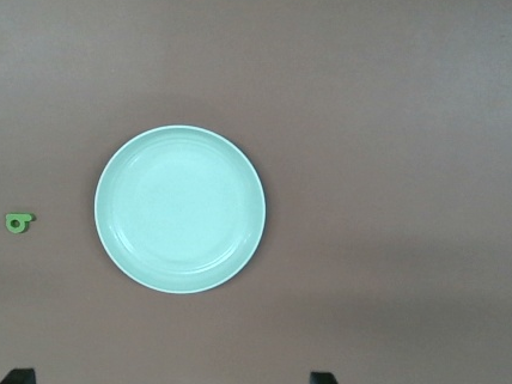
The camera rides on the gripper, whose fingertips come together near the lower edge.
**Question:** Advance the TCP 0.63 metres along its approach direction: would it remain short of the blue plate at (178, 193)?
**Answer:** no

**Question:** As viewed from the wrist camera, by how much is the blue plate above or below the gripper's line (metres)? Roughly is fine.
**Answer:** up by 0.04 metres

